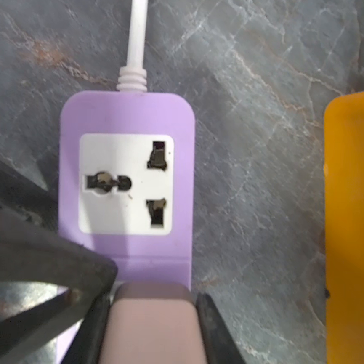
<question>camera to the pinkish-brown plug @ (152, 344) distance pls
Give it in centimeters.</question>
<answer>Estimated at 7.2 centimeters.</answer>
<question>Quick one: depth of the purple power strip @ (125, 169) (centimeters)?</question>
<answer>Looks like 10.2 centimeters.</answer>
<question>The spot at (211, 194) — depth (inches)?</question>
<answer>Around 5.4 inches.</answer>
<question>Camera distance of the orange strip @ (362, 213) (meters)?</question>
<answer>The depth is 0.122 meters.</answer>
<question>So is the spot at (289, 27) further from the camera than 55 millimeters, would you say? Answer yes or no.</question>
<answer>yes</answer>
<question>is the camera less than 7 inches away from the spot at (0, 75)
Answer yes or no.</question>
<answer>yes</answer>
